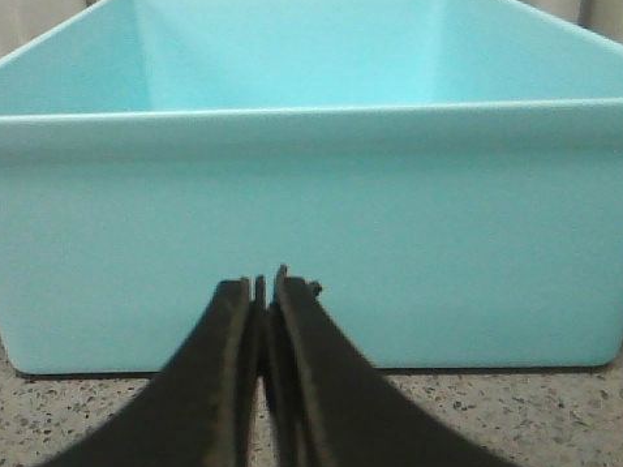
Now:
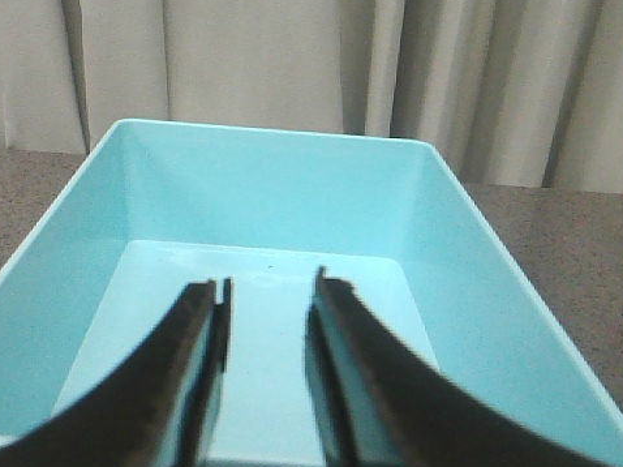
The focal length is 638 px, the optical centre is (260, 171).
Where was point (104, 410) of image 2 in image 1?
on the gripper
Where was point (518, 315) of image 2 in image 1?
[559, 55]
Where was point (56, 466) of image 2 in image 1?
on the gripper
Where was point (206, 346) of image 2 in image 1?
on the gripper
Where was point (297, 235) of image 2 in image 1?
[323, 93]
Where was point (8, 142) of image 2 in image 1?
hidden
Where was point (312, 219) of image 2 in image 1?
[336, 74]
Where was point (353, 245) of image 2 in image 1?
[382, 98]
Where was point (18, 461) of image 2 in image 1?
on the gripper
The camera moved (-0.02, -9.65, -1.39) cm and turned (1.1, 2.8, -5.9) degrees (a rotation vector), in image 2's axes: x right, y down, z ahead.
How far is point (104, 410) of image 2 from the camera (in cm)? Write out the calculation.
In image 1: it moves with the camera, so can't triangulate
Depth ≈ 7.3 cm
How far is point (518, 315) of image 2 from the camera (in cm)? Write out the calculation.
In image 1: (559, 55)
Lens distortion: small
With the camera's turn undone = (559, 55) rotated by (-1.1, -2.8, 5.9) degrees = (530, 99)
Shift in y = 99 − 315 = -216 px
Pixels from centre = 99 − 171 = -72 px
Depth = (focal length × move down − pixels from centre × move ahead) / shift = (638 × (-9.65) − (-72) × (-1.39)) / (-216) = (-6156.7 − 100.08) / (-216) = -6256.78 / (-216) = 29.0 cm
